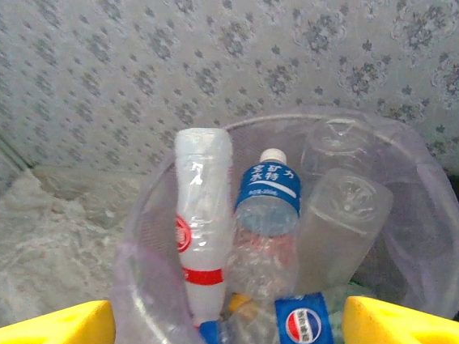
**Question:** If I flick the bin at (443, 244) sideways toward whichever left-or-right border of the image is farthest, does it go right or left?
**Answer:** Left.

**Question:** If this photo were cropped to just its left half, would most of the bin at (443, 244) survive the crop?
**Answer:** No.

